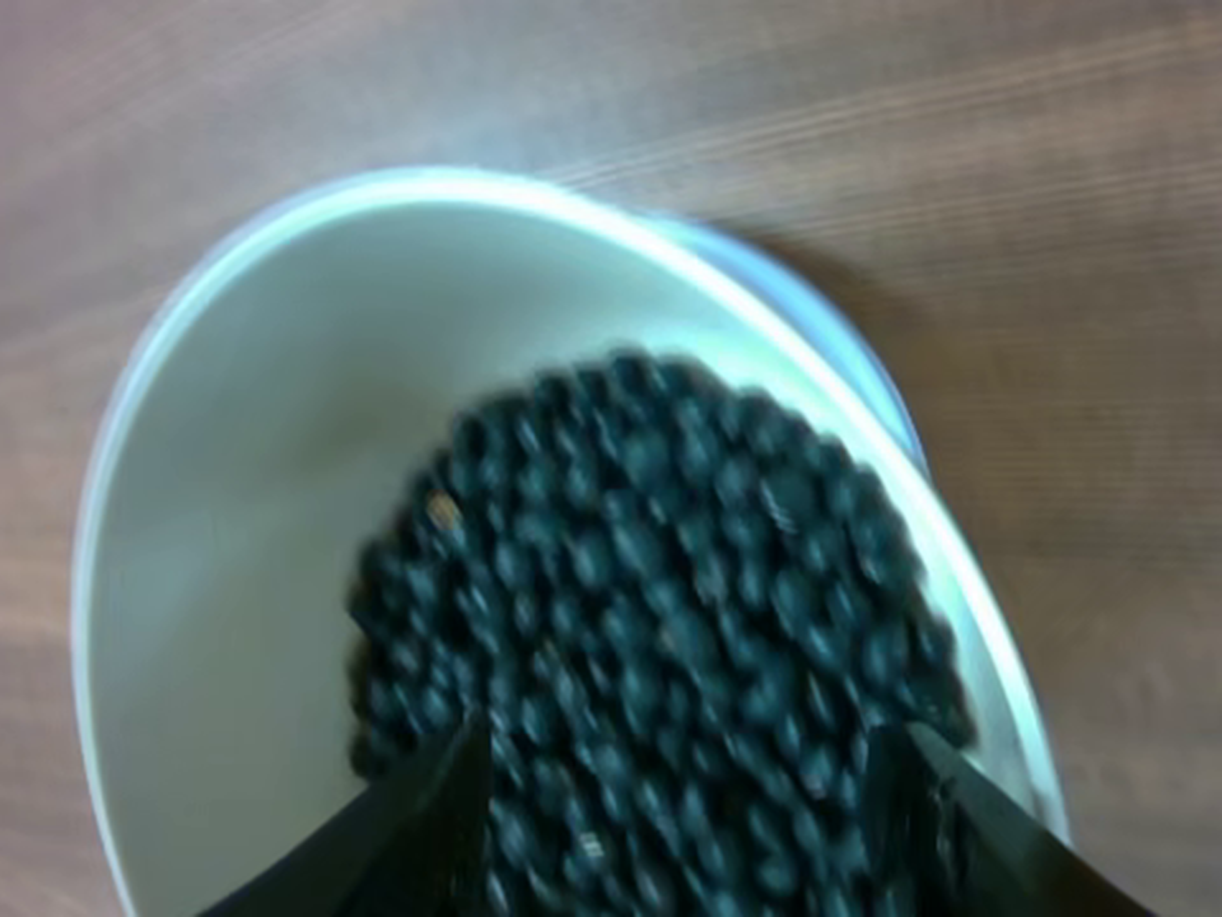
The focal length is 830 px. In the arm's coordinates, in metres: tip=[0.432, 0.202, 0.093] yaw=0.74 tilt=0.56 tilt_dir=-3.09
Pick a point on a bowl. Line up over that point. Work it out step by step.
Bowl: pixel (428, 281)
Where the gripper would land: (813, 645)
Gap right in the image ≈ -0.074 m
Gap up in the image ≈ 0.062 m
Image right, in the arm's axes = (cos(yaw), sin(yaw)) = (cos(0.74), sin(0.74)) = (0.738, 0.674)
Image up, in the arm's axes = (-sin(yaw), cos(yaw)) = (-0.674, 0.738)
Move = gap right × image right + gap up × image up = -0.074 × (0.738, 0.674) + 0.062 × (-0.674, 0.738) = (-0.096, -0.004) m
Target = tip + move = (0.432, 0.202) + (-0.096, -0.004) = (0.336, 0.198) m
Length of the move = √((-0.096)² + (-0.004)²) = 0.096 m
Lined up already (within 0.02 m)? 0.096 ≥ 0.02, so no
